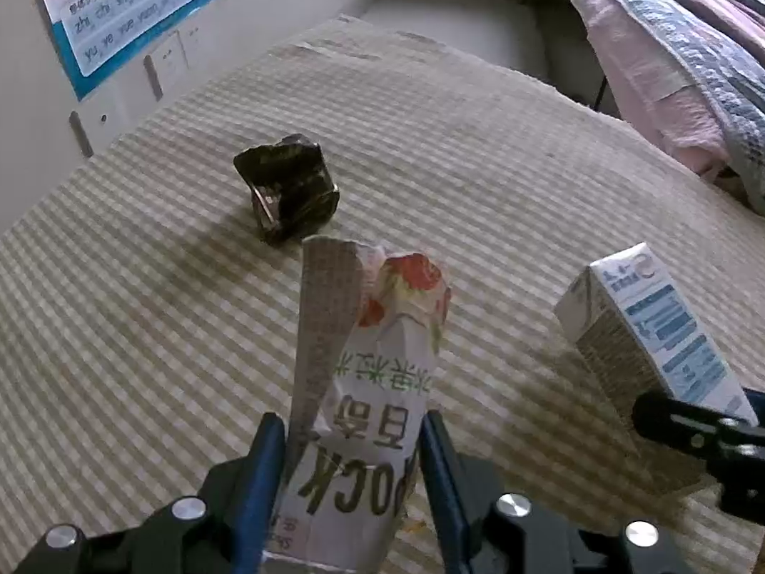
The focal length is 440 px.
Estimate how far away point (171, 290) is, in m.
0.23
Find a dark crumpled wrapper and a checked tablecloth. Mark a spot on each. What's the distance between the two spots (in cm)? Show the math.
Dark crumpled wrapper: pixel (288, 187), depth ≈ 23.5 cm
Checked tablecloth: pixel (106, 323), depth ≈ 21.7 cm
Offset in the image plane ≈ 12.6 cm
Depth offset = 23.5 - 21.7 = 1.8 cm
Straight-line distance = √(offset in the image plane² + depth offset²) = √(12.6² + 1.8²) = 12.7 cm
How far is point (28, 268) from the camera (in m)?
0.24
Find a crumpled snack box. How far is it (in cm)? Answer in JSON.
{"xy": [367, 415], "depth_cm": 10.2}
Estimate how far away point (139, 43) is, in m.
0.52
